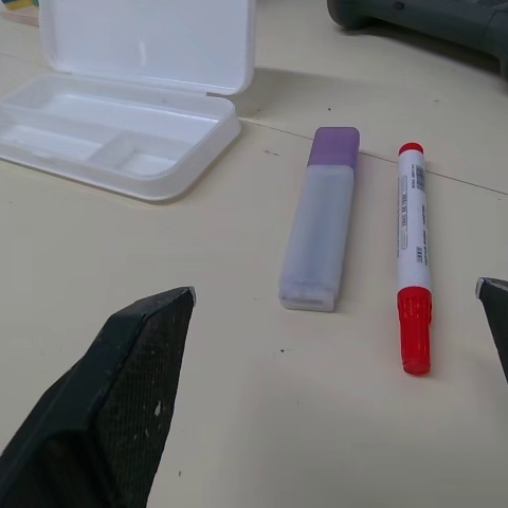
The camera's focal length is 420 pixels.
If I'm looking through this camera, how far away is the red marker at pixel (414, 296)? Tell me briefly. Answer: The camera is 6.5 inches from the red marker at pixel (414, 296).
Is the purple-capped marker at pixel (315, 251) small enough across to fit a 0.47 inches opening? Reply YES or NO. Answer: NO
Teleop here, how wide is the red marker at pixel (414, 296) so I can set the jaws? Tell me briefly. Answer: About 0.5 inches across.
